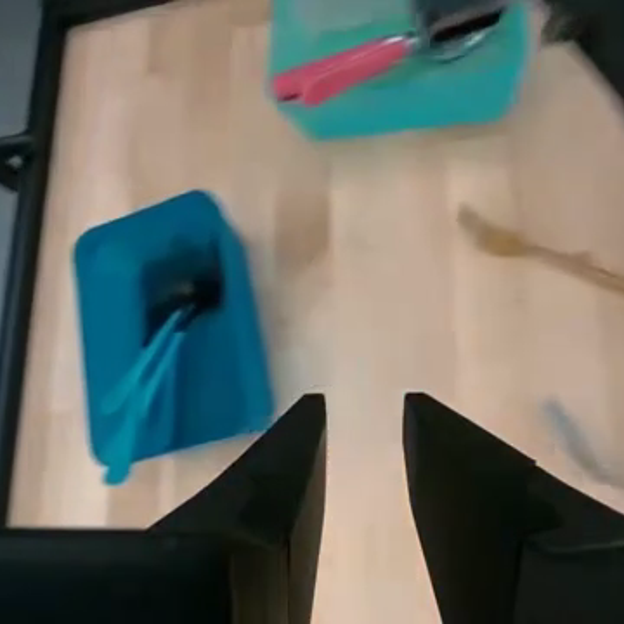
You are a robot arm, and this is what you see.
Teleop check — nudging the hand 200 millimeters forward, would it still be short of the blue bin near (175, 330)?
Answer: Yep
How far is the gold fork near (583, 269) displaced sideways from the gripper fingers?
Answer: 178 millimeters to the right
Estimate the sideways and vertical offset of the green bin near (401, 70) from the gripper's line of sight.
Answer: 55 millimeters to the right; 86 millimeters up
